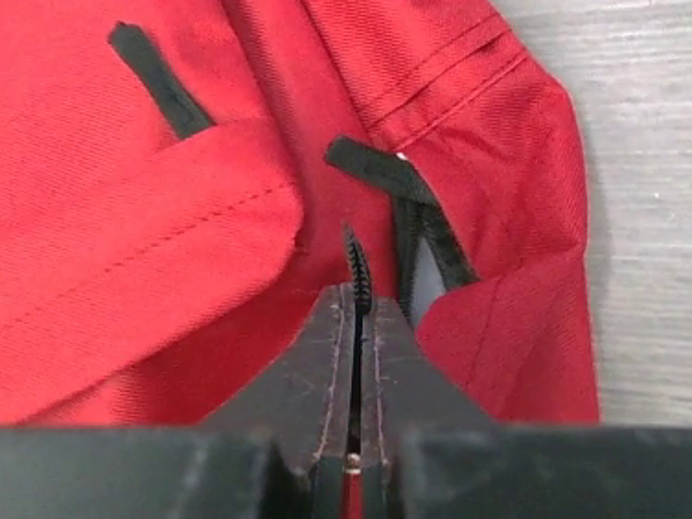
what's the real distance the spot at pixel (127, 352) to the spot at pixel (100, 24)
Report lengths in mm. 106 millimetres
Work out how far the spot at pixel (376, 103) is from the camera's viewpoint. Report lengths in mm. 233 millimetres
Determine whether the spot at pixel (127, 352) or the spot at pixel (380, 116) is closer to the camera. The spot at pixel (127, 352)
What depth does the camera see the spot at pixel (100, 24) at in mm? 229 millimetres
